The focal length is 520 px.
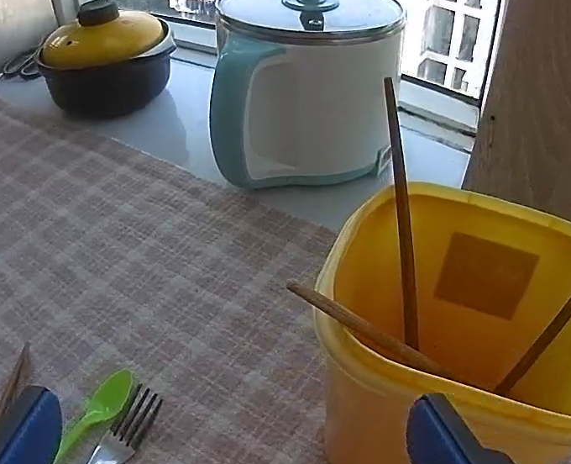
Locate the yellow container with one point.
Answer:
[480,387]

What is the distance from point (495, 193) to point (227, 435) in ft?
1.044

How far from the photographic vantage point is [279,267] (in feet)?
1.306

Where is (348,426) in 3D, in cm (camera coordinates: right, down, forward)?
(3.1, 9.1, 23.0)

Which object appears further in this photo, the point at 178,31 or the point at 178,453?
the point at 178,31

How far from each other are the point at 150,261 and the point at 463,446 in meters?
0.341

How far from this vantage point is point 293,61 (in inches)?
15.00

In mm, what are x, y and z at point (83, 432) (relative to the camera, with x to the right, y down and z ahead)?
(-124, 125, 288)

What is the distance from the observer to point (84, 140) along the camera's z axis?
52.7 centimetres

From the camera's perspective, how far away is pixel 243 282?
1.266 feet

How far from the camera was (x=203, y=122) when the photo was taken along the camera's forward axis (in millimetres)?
560

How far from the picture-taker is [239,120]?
38.8 centimetres

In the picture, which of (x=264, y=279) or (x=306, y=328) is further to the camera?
(x=264, y=279)

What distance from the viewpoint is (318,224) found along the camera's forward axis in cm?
43.7

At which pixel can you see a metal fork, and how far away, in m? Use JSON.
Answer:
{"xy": [134, 419], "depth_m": 0.297}

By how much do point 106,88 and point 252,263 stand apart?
28.1cm

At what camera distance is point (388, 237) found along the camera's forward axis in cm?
25.7

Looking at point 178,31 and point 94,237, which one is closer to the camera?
point 94,237

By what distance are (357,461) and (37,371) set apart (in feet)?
0.733
